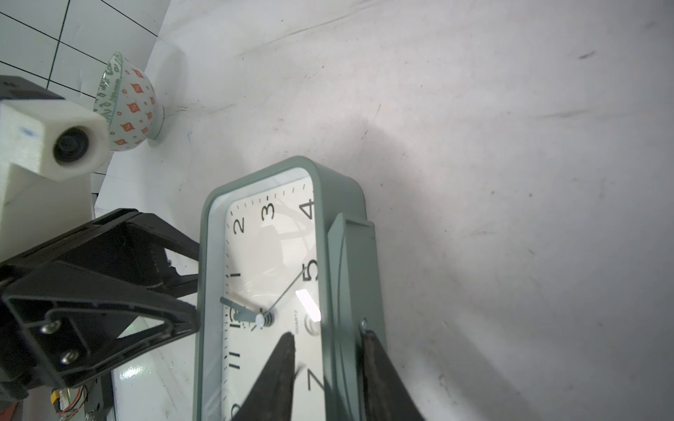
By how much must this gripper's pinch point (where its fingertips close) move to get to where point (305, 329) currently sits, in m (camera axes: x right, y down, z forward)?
(-0.011, 0.001, 0.015)

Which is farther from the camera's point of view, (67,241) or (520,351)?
(67,241)

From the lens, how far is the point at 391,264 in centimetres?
12.0

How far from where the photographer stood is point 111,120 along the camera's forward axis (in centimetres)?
26.3

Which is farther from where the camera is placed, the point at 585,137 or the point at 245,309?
the point at 245,309

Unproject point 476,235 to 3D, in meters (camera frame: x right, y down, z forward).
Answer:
(0.063, 0.010, 0.101)

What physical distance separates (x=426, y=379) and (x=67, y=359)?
0.184 meters

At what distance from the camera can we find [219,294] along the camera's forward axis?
0.144 metres

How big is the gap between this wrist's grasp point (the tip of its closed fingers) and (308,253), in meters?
0.038

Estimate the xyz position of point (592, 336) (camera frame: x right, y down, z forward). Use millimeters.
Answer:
(89, 40, 79)

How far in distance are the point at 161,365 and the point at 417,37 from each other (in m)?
0.337

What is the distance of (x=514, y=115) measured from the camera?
98mm

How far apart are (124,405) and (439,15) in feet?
1.469

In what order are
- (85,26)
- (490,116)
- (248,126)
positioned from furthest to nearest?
1. (85,26)
2. (248,126)
3. (490,116)

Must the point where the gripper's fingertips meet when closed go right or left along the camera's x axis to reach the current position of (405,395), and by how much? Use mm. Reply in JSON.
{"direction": "right", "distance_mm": 20}

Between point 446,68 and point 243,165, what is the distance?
158 millimetres

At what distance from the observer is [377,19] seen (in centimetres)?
14.3

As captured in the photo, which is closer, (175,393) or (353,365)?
(353,365)

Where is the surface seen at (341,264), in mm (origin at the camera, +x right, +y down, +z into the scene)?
(5, 20, 92)

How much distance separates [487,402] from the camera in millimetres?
93

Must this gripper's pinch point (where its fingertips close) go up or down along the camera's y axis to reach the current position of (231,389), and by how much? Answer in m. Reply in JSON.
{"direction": "down", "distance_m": 0.043}

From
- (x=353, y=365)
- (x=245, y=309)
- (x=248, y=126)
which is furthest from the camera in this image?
(x=248, y=126)

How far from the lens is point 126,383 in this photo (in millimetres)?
277

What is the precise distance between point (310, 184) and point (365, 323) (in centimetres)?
6.3

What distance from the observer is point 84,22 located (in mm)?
366

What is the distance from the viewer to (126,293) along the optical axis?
12.4 cm

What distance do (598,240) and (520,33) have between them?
8.3 centimetres
